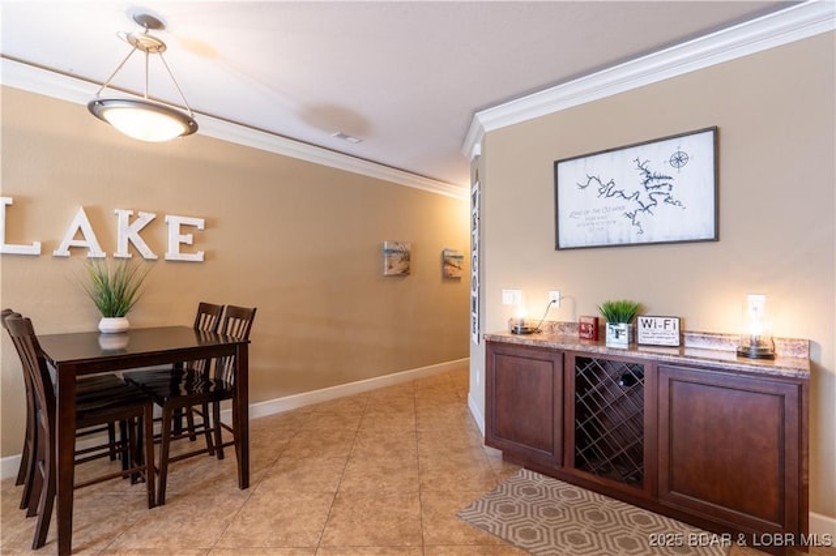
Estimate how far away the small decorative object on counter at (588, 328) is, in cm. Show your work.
Edge pixels: (588, 315), (588, 340)
True size: about 15.7 cm
Size in pixels = 340 - 315 = 25 px
Focal length: about 390 px
Depth = focal length * true size / size in pixels = 390 * 15.7 / 25 = 244.9 cm
